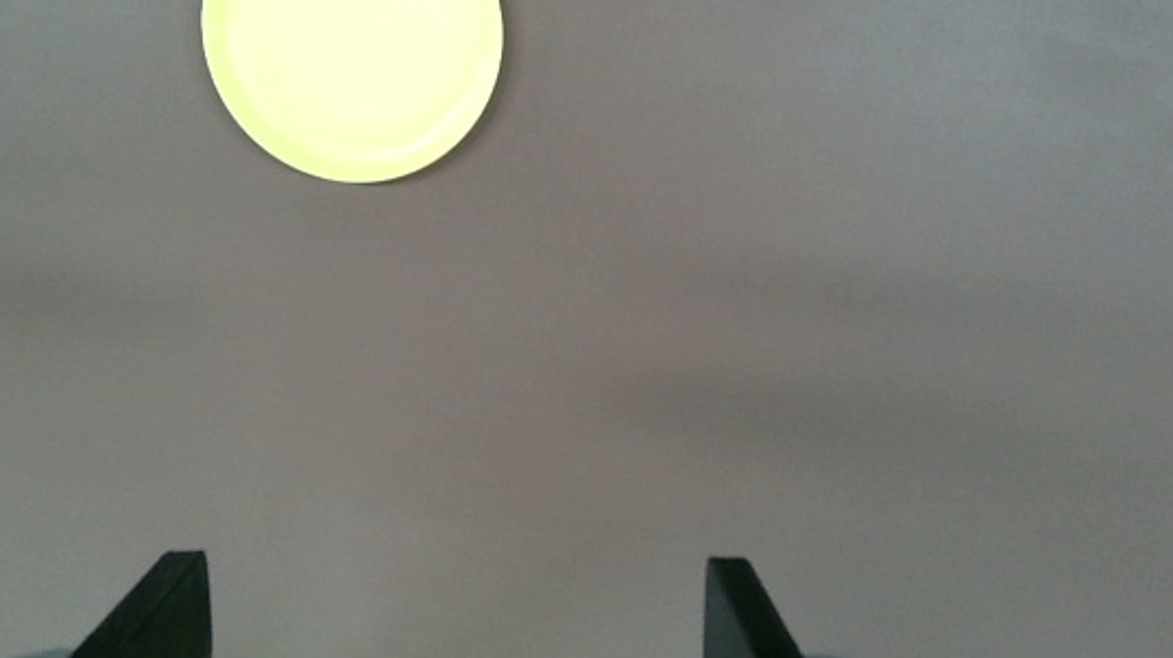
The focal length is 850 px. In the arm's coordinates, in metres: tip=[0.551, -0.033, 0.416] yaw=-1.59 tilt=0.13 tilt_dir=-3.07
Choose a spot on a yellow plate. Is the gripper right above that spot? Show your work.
Yellow plate: pixel (349, 1)
Spot straight below the gripper: (491, 208)
Error right in the picture ≈ -0.086 m
Error up in the picture ≈ 0.134 m
Picture right, in the arm's axes = (cos(yaw), sin(yaw)) = (cos(-1.59), sin(-1.59)) = (-0.019, -1.000)
Picture up, in the arm's axes = (-sin(yaw), cos(yaw)) = (1.000, -0.019)
Move = error right × picture right + error up × picture up = -0.086 × (-0.019, -1.000) + 0.134 × (1.000, -0.019) = (0.136, 0.083) m
Target = tip + move = (0.551, -0.033) + (0.136, 0.083) = (0.687, 0.050) m
Length of the move = √(0.136² + 0.083²) = 0.159 m
Lined up (within 0.02 m)? 0.159 ≥ 0.02, so no
